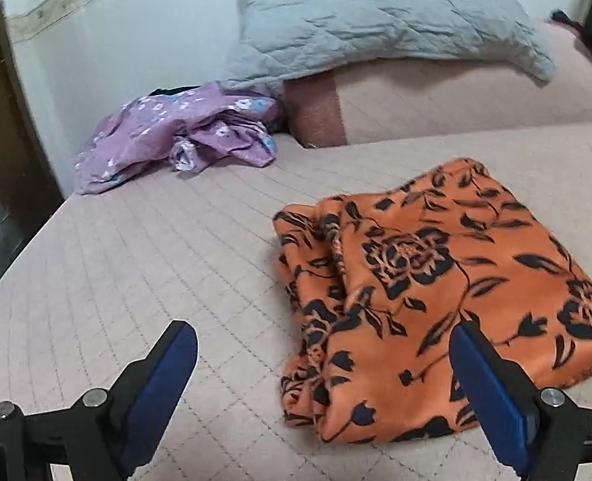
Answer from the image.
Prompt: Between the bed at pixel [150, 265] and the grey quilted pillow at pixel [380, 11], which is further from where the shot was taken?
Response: grey quilted pillow

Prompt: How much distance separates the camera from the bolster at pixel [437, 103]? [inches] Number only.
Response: 23.6

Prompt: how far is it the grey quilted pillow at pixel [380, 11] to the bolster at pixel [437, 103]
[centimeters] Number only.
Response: 20.8

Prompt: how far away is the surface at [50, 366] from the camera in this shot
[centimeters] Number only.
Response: 29.0

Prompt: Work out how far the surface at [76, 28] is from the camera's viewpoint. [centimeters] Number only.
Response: 79.1

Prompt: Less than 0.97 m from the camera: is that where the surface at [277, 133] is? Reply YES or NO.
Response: YES.

